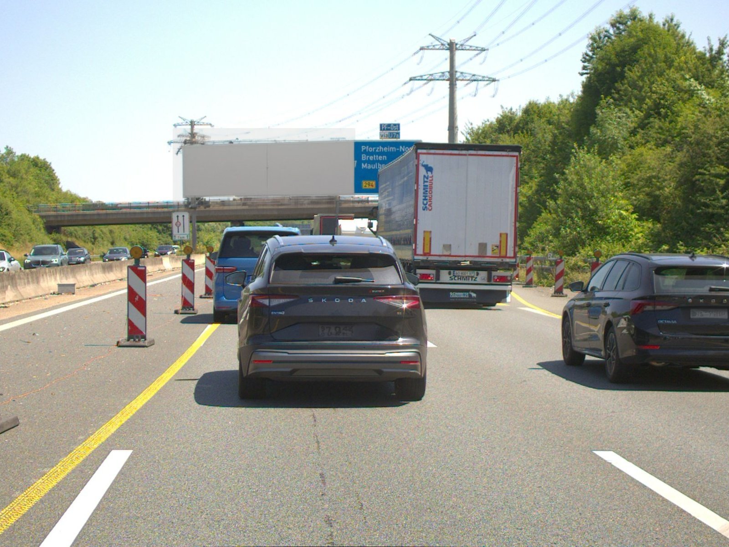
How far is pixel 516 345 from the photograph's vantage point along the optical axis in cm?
2442

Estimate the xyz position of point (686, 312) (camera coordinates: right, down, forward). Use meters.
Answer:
(3.31, 0.40, 16.12)

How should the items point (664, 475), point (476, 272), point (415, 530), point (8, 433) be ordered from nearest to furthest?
point (415, 530) < point (664, 475) < point (8, 433) < point (476, 272)

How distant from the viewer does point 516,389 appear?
16610mm

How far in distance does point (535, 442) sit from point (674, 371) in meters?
4.41

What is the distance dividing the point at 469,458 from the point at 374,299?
315 centimetres

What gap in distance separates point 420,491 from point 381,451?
5.92 ft

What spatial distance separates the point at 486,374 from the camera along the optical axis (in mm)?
18671

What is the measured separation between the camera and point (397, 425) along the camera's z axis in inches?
522

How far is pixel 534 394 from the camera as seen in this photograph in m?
15.9

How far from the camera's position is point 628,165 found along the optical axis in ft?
218

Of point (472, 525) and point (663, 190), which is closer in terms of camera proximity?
point (472, 525)

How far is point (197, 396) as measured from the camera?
1548cm

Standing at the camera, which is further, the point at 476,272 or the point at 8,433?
the point at 476,272

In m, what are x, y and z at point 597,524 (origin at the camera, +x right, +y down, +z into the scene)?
(1.29, 1.38, 8.67)

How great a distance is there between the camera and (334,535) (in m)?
8.21

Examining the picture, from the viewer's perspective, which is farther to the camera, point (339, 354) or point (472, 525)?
point (339, 354)

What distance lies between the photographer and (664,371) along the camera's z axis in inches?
657

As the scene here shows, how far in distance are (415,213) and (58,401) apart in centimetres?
2813

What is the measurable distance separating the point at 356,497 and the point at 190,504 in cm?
100

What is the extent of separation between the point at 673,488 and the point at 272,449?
3.09 metres

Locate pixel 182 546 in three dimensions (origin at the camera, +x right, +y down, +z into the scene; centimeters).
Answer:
(-93, 138, 796)

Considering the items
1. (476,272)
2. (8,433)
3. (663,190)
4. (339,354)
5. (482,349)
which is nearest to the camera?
(8,433)
